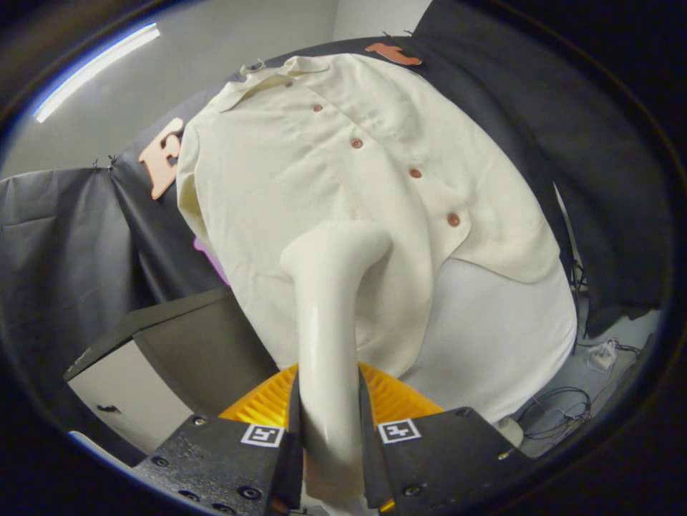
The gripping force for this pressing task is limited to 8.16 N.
Depth of the shirt located at (298, 180) from the viewer? 9.9 inches.
I'm wondering how far the shirt located at (298, 180) is from the cabinet located at (168, 357). Close to 9.5 inches.
Find the depth of pixel (250, 218). It's about 9.8 inches away.
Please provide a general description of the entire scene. A gripper with dark jaws and orange finger parts holds a smooth cream-coloured handle whose wide end rests against a pale garment. The garment is spread over a white padded surface, with dark drapes, decorative letters and a boxy object around it. A bright strip light is visible at the upper left.
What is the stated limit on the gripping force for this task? The gripping force is limited to 8.16 N.
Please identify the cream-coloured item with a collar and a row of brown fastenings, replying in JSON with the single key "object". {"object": "button-up shirt"}
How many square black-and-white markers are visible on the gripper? There are two square black-and-white markers on the gripper.
The cabinet located at (168, 357) is how far from the camera? 4.8 inches from the camera.
